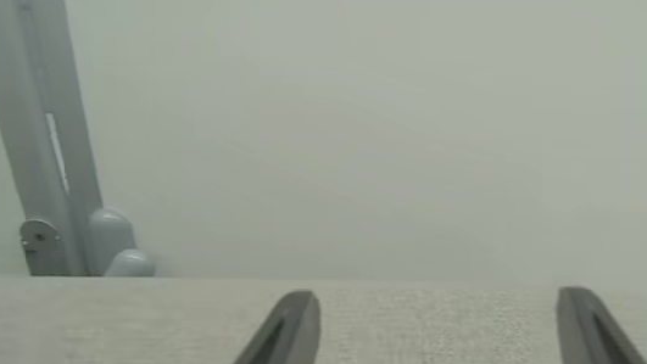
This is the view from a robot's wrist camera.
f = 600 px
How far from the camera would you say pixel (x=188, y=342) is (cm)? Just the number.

27.4

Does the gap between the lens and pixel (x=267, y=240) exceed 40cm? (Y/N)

Y.

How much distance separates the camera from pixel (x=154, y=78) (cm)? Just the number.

55.1

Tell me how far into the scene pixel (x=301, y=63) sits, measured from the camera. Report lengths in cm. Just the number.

53.2

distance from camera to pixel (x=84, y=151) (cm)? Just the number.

58.4

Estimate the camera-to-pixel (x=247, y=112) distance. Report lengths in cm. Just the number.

55.8

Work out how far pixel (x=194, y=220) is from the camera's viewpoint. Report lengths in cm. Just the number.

61.7

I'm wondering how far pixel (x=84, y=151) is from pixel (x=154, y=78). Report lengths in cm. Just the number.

9.9

